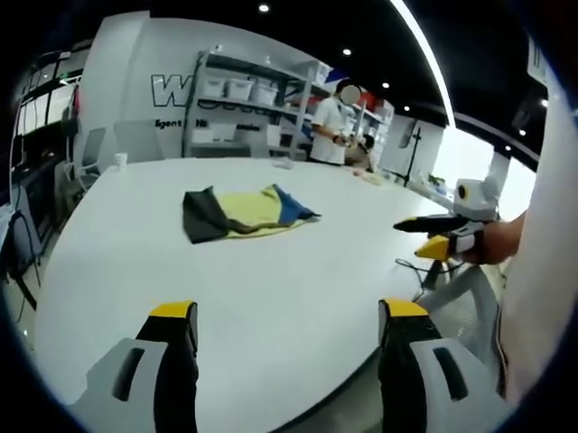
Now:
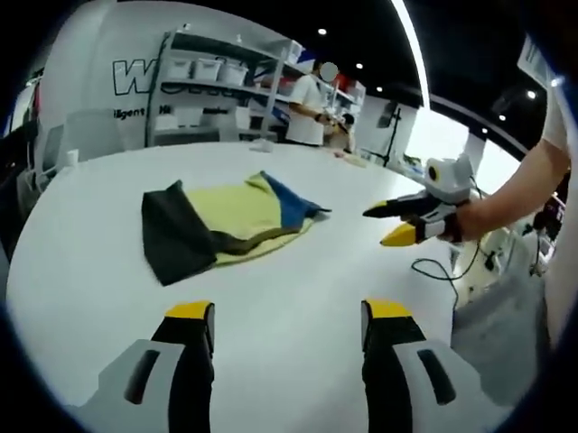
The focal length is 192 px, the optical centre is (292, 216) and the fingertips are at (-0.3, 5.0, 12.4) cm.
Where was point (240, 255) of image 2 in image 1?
[244, 233]
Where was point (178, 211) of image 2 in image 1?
[209, 206]
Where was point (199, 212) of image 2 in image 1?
[223, 207]
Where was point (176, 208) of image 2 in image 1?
[208, 204]
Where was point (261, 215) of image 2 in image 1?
[265, 213]
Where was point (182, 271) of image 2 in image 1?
[206, 238]
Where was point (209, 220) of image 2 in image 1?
[229, 213]
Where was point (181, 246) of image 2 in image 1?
[208, 226]
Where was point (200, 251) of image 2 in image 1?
[219, 228]
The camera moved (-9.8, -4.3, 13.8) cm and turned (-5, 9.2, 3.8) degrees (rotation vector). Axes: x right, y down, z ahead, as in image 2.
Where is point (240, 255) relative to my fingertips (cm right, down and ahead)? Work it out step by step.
In image 1: (244, 233)
Lens distortion: small
Corrected for the turn = (244, 233) rotated by (5, -9.2, -3.8) degrees = (211, 221)
Parallax in y = 221 - 255 = -34 px
Pixels from centre = 221 - 216 = 5 px
Depth = (focal length * move down - pixels from centre * move ahead) / parallax = (192 * (-4.3) - 5 * 13.8) / (-34) = (-825.6 - 69) / (-34) = -894.6 / (-34) = 26.3 cm
Right of the camera ≈ -7.5 cm
Down from the camera ≈ 5.6 cm
From the fingertips = (right, down, depth) - fingertips = (-7.5, 5.6, 26.3) - (-0.3, 5.0, 12.4) = (-7.2, 0.6, 13.9) cm
Between the fingers? no
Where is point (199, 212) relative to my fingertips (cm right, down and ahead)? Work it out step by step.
In image 1: (223, 207)
Lens distortion: small
Corrected for the turn = (223, 207) rotated by (5, -9.2, -3.8) degrees = (184, 195)
Parallax in y = 195 - 212 = -17 px
Pixels from centre = 195 - 216 = -21 px
Depth = (focal length * move down - pixels from centre * move ahead) / parallax = (192 * (-4.3) - (-21) * 13.8) / (-17) = (-825.6 - (-289.8)) / (-17) = -535.8 / (-17) = 31.5 cm
Right of the camera ≈ -16.7 cm
Down from the camera ≈ -0.7 cm
From the fingertips = (right, down, depth) - fingertips = (-16.7, -0.7, 31.5) - (-0.3, 5.0, 12.4) = (-16.4, -5.7, 19.1) cm
Between the fingers? no
